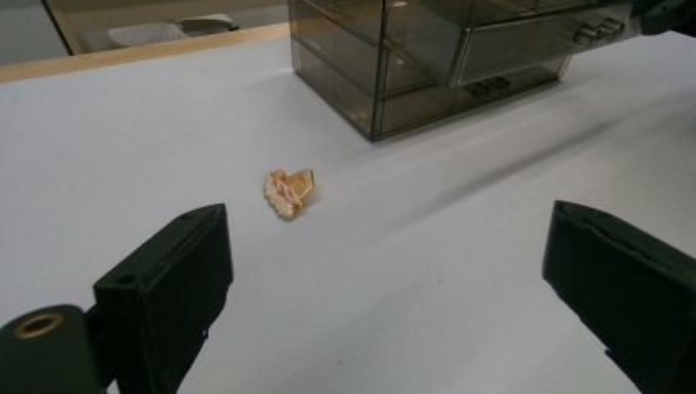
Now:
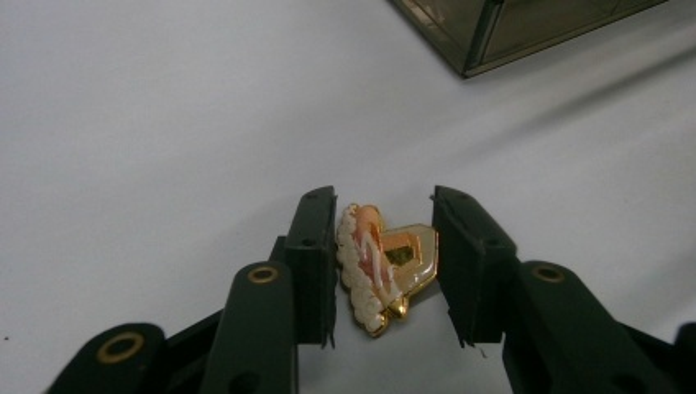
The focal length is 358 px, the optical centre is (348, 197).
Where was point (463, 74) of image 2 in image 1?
[371, 139]
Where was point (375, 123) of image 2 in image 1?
[323, 164]
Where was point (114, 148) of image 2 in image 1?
[167, 180]
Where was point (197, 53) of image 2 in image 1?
[215, 131]
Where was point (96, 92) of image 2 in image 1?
[153, 152]
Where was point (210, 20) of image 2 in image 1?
[222, 115]
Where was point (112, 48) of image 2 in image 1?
[160, 129]
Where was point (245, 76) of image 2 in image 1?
[246, 143]
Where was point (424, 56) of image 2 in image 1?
[350, 132]
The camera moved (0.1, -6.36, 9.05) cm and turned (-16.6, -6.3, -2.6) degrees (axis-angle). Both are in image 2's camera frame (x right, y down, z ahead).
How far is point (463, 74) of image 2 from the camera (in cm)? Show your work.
Match in image 1: (371, 139)
Lens distortion: small
Corrected for the turn = (371, 139) rotated by (16.6, 6.3, 2.6) degrees = (421, 24)
Shift in y = 24 - 74 = -50 px
Pixels from centre = 24 - 197 = -173 px
Depth = (focal length · move down - pixels from centre · move ahead) / shift = (358 · (-6.36) - (-173) · 9.05) / (-50) = (-2276.88 - (-1565.65)) / (-50) = -711.23 / (-50) = 14.2 cm
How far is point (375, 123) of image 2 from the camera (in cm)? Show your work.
Match in image 1: (323, 164)
Lens distortion: small
Corrected for the turn = (323, 164) rotated by (16.6, 6.3, 2.6) degrees = (366, 53)
Shift in y = 53 - 123 = -70 px
Pixels from centre = 53 - 197 = -144 px
Depth = (focal length · move down - pixels from centre · move ahead) / shift = (358 · (-6.36) - (-144) · 9.05) / (-70) = (-2276.88 - (-1303.2)) / (-70) = -973.68 / (-70) = 13.9 cm
